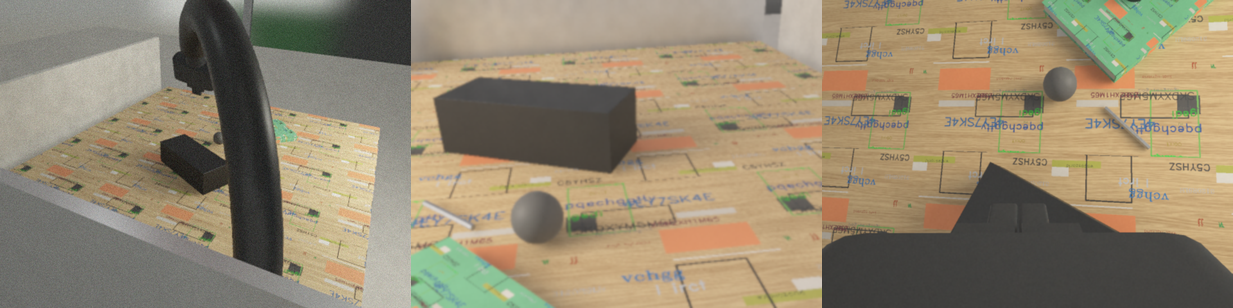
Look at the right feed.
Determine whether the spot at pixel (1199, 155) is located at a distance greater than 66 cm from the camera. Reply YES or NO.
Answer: NO
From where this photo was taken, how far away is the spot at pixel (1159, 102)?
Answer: 34.6 cm
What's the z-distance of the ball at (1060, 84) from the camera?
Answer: 32.6 cm
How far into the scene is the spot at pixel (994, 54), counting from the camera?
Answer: 39.1 cm
